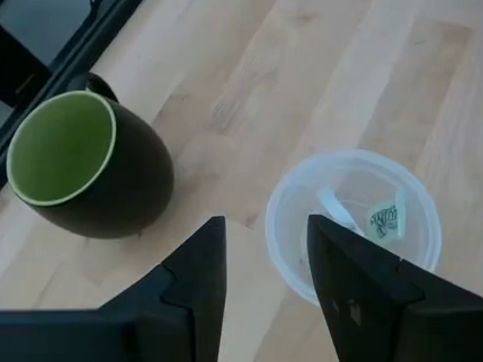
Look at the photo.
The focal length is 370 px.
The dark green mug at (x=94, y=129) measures 11.7 cm across.
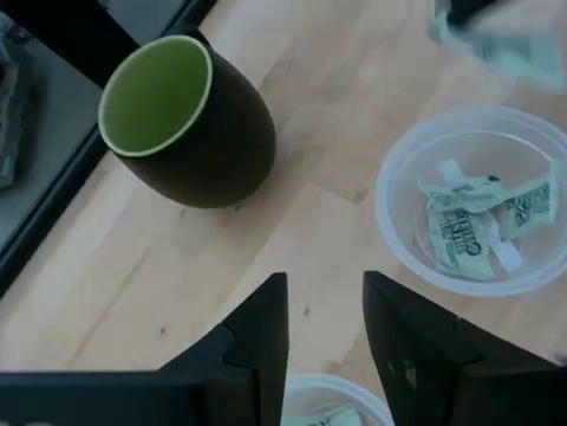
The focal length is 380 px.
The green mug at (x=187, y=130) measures 12.0 cm across.
